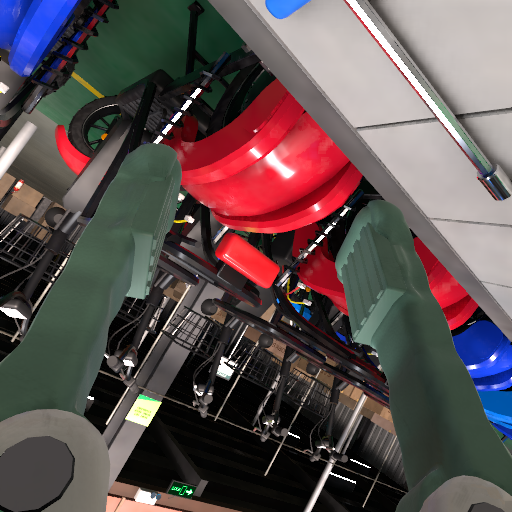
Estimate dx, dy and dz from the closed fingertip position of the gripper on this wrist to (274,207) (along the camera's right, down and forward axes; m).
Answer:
(0.029, -0.070, 0.585)

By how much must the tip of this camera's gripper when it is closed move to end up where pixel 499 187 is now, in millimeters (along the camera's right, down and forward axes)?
(190, -41, 198)

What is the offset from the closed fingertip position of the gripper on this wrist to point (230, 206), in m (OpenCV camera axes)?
(-0.048, -0.075, 0.608)

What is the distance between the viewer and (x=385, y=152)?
0.401m

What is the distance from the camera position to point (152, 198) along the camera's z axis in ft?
0.350

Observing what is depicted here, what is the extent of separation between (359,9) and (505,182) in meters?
0.180

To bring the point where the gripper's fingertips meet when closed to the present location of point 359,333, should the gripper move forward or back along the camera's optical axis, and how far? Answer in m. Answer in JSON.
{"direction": "back", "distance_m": 0.021}

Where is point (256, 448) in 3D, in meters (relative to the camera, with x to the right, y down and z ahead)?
(0.012, 4.443, 9.725)

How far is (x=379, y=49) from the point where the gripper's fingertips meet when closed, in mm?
218

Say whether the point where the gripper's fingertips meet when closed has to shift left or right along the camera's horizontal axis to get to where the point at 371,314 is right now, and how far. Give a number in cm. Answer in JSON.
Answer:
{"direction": "right", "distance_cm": 2.7}

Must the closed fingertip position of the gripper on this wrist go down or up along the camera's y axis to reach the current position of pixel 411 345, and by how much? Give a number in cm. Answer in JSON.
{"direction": "down", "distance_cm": 3.3}

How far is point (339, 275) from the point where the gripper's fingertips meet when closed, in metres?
0.033

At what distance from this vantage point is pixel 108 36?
149.9 centimetres

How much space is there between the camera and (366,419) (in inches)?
692.79

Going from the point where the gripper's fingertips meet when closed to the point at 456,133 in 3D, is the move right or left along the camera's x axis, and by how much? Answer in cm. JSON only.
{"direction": "right", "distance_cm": 14.3}

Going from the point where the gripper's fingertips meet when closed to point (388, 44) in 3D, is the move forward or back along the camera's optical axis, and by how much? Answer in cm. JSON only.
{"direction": "forward", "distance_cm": 13.0}

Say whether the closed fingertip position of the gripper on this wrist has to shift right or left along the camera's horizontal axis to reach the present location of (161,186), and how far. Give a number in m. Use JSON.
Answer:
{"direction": "left", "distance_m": 0.028}

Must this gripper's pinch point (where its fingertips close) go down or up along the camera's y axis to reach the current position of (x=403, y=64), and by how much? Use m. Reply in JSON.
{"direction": "up", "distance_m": 0.112}
